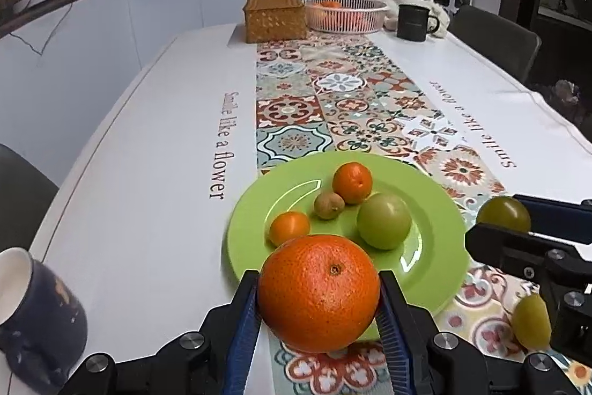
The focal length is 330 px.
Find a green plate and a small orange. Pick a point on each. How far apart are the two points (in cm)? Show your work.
Green plate: pixel (430, 265), depth ≈ 26.6 cm
Small orange: pixel (353, 180), depth ≈ 31.0 cm
Difference in the image plane ≈ 9.7 cm
Depth difference = 31.0 - 26.6 = 4.4 cm
Distance = √(difference in the image plane² + depth difference²) = √(9.7² + 4.4²) = 10.7 cm
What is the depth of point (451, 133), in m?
0.447
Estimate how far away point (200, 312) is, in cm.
24.7
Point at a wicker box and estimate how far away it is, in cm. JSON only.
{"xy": [272, 17], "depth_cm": 73.4}
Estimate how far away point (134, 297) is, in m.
0.253
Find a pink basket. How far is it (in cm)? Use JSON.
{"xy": [359, 15], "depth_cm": 79.2}
